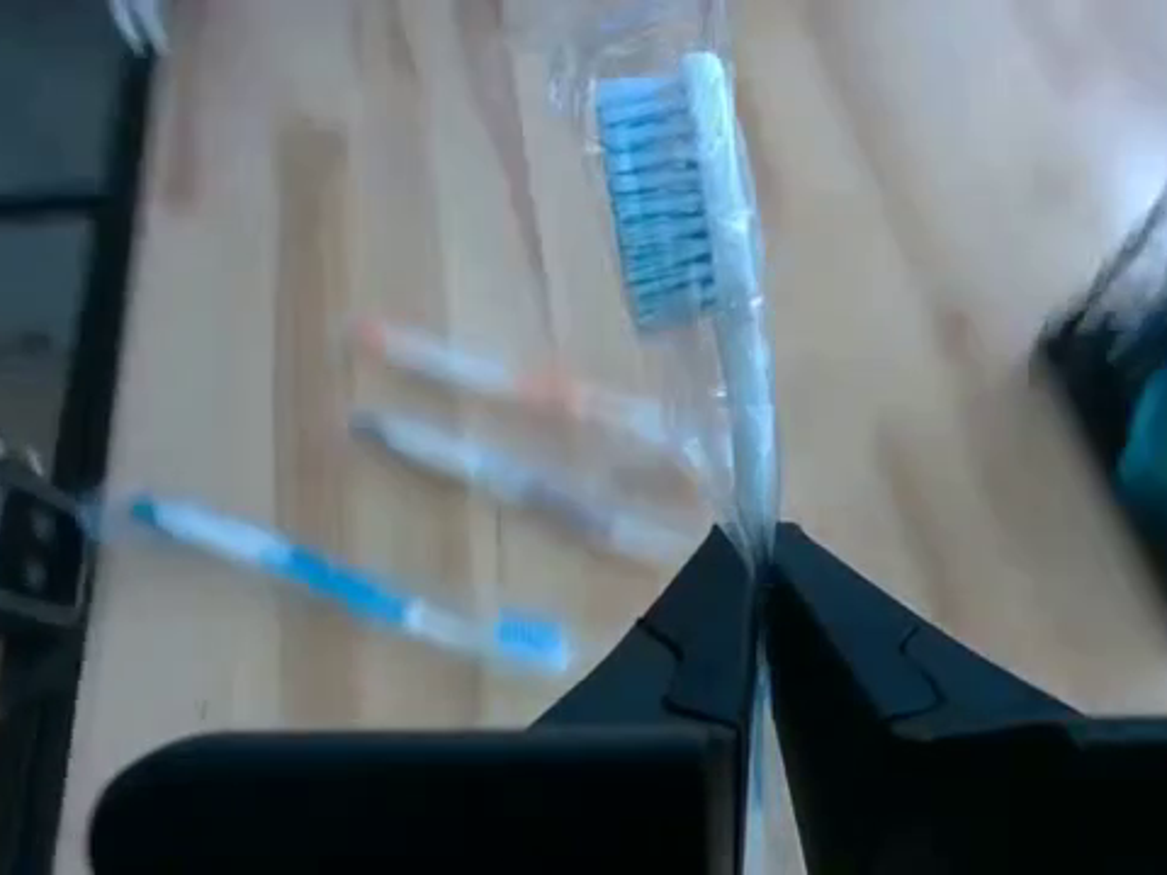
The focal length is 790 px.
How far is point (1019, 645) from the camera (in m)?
0.32
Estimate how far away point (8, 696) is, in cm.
28.0
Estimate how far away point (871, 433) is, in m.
0.36
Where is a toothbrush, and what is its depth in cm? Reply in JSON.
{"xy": [521, 640], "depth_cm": 30.3}
